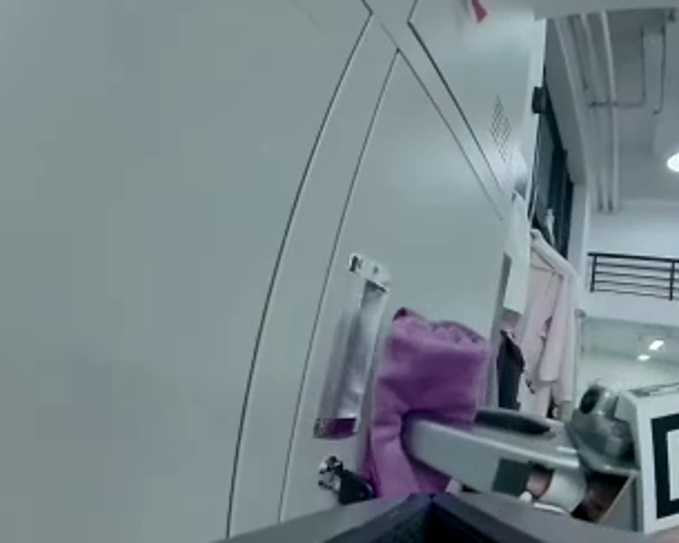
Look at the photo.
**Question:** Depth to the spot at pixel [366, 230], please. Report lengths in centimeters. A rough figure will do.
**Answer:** The camera is 21 centimeters from the spot at pixel [366, 230].

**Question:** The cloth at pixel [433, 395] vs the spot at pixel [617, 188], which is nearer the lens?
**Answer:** The cloth at pixel [433, 395] is the nearer one.

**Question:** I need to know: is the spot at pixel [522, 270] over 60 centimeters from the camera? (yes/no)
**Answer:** Yes.

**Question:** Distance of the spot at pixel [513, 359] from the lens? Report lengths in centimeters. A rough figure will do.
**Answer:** That's 93 centimeters.

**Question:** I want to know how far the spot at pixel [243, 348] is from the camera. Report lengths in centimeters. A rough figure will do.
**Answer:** I'd estimate 15 centimeters.

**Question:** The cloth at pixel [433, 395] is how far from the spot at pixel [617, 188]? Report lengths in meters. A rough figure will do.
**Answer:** Estimated: 7.68 meters.

